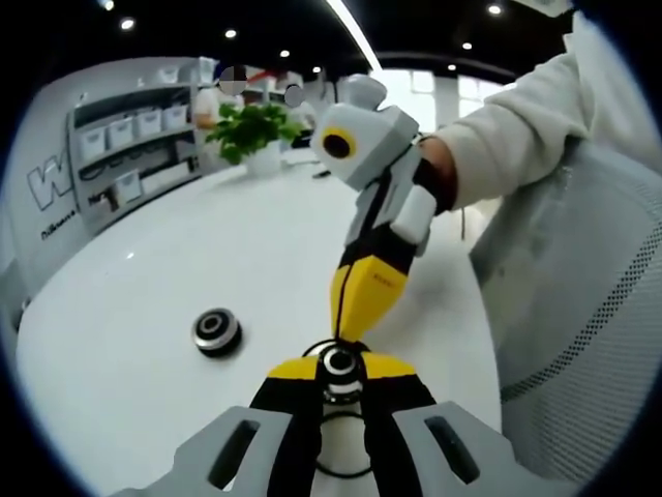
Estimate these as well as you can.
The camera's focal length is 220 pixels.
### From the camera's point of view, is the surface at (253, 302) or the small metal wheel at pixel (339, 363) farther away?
Looks like the surface at (253, 302).

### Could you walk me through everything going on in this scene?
A gripper with black and yellow fingertips holds a small round black and silver part over a white table, while a second gripper device, with a person's arm in a pale sleeve behind it, reaches its yellow tip to the same part. Another round black and silver part lies on the table to the left. In the background there are a leafy green plant, shelves with white bins, and a dark ceiling with bright lights.

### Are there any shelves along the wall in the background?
Yes, there are shelves holding white bins on the left.

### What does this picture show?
It shows two grippers with yellow and black tips working on a small round part above a white table in a bright room.

